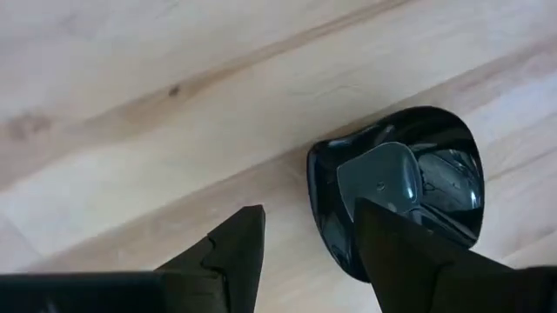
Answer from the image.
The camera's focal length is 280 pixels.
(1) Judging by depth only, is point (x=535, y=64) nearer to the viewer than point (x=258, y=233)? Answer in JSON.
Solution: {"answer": false}
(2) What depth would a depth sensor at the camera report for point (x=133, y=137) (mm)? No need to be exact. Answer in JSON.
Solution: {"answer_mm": 120}
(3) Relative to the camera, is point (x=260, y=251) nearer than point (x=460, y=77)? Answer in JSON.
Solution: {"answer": true}
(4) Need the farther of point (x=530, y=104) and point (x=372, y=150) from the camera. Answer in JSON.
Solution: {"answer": "point (x=530, y=104)"}
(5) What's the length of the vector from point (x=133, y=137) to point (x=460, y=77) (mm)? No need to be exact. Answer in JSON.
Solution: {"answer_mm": 160}
